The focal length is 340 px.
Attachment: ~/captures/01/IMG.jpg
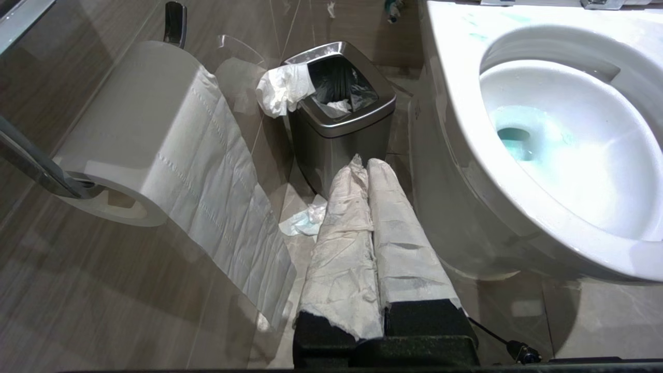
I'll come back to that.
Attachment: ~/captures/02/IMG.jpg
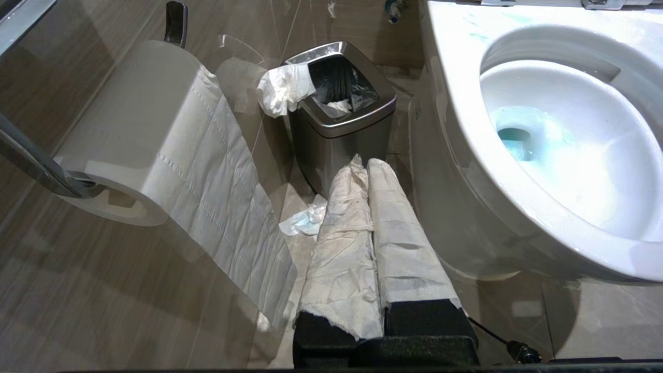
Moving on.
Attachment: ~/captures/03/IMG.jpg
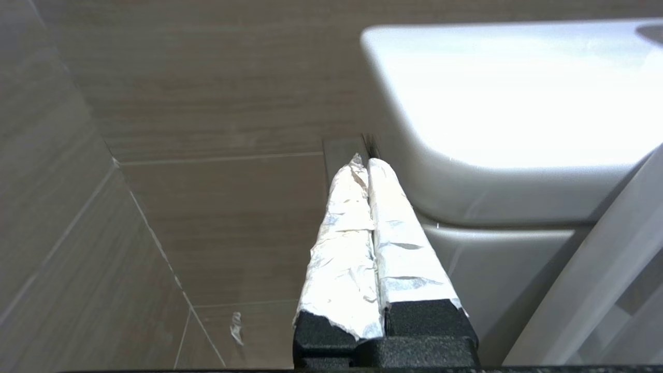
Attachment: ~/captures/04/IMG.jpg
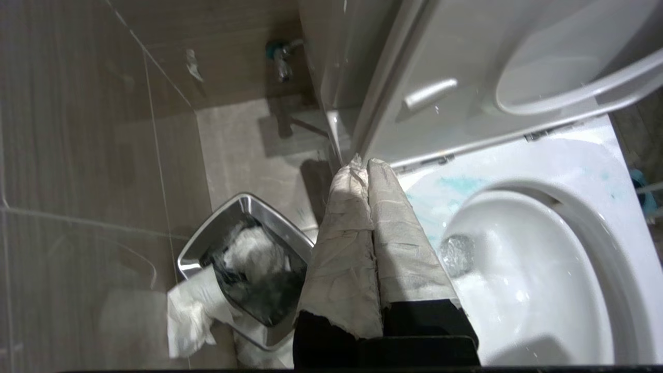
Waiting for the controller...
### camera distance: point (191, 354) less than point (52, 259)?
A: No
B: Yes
A: No

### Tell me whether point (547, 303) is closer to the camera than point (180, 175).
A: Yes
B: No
A: Yes

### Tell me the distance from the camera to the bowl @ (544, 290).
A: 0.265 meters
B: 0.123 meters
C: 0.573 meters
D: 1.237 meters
C: 0.573 meters

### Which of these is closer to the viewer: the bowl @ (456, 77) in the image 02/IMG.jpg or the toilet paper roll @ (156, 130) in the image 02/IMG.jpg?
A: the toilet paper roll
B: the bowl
A: the toilet paper roll

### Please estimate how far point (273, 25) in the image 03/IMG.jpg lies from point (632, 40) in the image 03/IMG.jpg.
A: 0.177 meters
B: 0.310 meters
B: 0.310 meters

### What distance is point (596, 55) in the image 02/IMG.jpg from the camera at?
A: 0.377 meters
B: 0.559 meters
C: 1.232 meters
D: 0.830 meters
B: 0.559 meters

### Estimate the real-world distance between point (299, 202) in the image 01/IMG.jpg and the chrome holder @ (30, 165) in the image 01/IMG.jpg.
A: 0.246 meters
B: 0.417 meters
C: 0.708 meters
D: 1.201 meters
C: 0.708 meters

